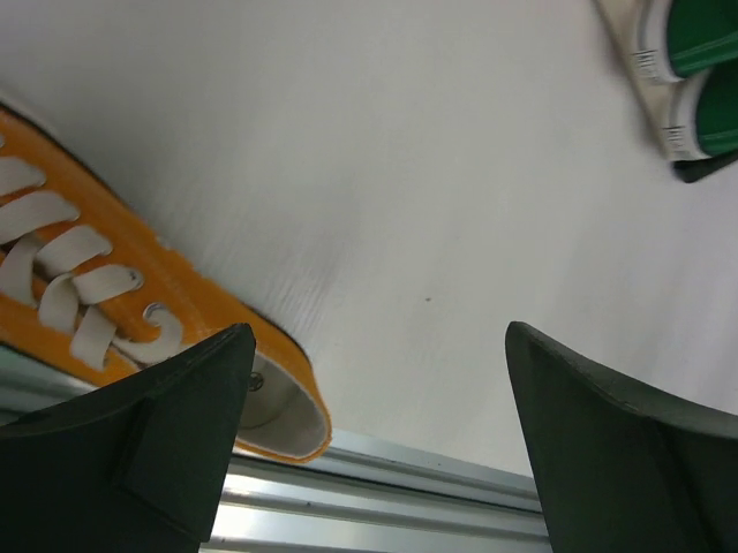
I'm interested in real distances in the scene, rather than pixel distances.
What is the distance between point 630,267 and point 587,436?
40.0 centimetres

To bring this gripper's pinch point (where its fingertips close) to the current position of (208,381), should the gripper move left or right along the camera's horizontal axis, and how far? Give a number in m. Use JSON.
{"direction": "left", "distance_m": 0.043}

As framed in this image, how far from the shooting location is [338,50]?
10.31 inches

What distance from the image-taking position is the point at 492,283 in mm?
348

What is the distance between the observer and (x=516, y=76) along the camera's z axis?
12.95 inches

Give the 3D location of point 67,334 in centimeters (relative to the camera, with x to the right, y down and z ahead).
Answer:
(-11.1, 2.1, 16.0)

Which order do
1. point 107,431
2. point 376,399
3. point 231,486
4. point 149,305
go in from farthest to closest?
point 376,399 → point 231,486 → point 149,305 → point 107,431

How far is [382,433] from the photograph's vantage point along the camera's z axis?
31.9cm

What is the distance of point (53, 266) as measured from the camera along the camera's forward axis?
157 mm

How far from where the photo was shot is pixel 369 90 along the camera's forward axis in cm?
27.5

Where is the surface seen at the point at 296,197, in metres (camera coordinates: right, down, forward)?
(-0.046, -0.047, 0.264)

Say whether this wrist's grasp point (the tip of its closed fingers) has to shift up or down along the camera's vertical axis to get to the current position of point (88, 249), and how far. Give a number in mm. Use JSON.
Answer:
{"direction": "up", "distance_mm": 29}

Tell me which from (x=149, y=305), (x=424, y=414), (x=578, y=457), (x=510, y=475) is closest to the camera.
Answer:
(x=578, y=457)

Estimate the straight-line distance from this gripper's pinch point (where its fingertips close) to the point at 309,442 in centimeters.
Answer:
9.1

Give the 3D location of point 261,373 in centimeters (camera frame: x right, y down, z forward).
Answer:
(-5.3, 4.5, 21.0)

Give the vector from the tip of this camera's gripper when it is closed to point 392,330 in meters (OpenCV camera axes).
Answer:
(0.011, 0.017, 0.161)

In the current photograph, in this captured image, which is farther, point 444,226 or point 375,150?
point 444,226

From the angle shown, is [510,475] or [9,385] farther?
[510,475]

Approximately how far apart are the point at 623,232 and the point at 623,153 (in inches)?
2.81

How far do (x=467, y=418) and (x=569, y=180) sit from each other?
213 millimetres

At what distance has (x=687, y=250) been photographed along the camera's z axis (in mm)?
477

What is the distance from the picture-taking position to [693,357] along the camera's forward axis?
1.703 feet

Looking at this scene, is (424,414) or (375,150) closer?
(375,150)

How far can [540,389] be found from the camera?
0.384 feet

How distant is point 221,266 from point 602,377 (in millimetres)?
205

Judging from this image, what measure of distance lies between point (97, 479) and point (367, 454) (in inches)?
10.54

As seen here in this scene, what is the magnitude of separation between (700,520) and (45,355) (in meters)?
0.216
